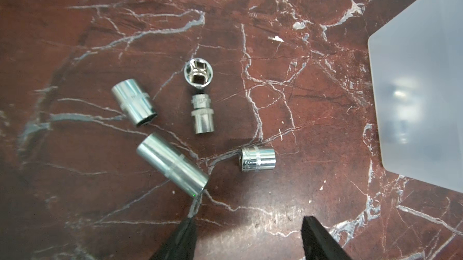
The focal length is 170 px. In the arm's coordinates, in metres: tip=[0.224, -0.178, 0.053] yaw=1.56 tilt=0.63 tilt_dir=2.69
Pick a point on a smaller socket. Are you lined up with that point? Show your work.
Smaller socket: pixel (257, 158)
Spot straight below the gripper: (231, 199)
Offset right in the picture ≈ 0.015 m
Offset up in the picture ≈ 0.031 m
Picture right, in the arm's axes = (cos(yaw), sin(yaw)) = (cos(1.56), sin(1.56)) = (0.011, 1.000)
Picture up, in the arm's axes = (-sin(yaw), cos(yaw)) = (-1.000, 0.011)
Move = offset right × picture right + offset up × picture up = 0.015 × (0.011, 1.000) + 0.031 × (-1.000, 0.011) = (-0.031, 0.015) m
Target = tip + move = (0.224, -0.178) + (-0.031, 0.015) = (0.193, -0.163) m
Distance to move = √((-0.031)² + 0.015²) = 0.034 m
Lined up (within 0.02 m)? 0.034 ≥ 0.02, so no
